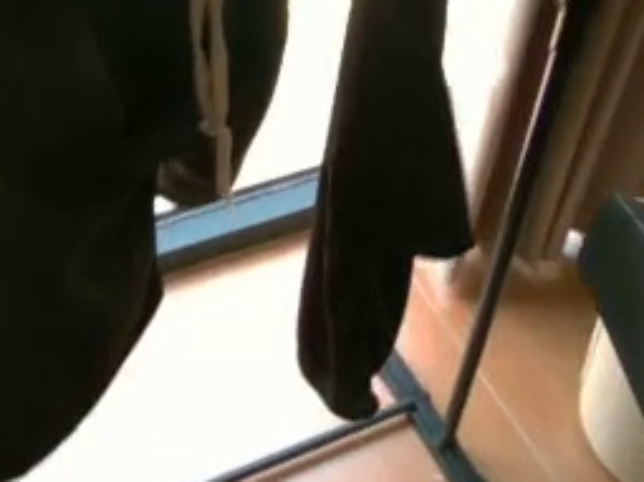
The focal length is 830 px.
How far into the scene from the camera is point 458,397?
1195mm

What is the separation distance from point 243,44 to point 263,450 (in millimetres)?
916

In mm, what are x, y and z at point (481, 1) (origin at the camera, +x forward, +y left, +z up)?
(1219, -223, 344)

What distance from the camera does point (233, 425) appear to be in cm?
133.3

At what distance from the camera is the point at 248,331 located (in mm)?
1463

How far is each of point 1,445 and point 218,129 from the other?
34.5 centimetres

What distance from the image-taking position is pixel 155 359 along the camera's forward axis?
1.415m

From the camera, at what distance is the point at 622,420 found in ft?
3.998

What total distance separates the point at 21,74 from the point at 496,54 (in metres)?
0.923

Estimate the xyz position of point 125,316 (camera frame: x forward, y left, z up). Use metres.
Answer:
(0.618, 0.153, -0.058)

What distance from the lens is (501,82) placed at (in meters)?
1.238

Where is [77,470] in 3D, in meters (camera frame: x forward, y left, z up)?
(1.269, 0.394, -0.369)

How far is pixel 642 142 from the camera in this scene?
1330 millimetres

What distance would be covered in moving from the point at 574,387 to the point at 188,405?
65.1 cm

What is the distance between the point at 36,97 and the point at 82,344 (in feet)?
0.782

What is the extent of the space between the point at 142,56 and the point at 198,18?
3.8 cm

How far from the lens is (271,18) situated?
52.1 cm

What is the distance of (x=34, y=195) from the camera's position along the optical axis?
46.3 centimetres
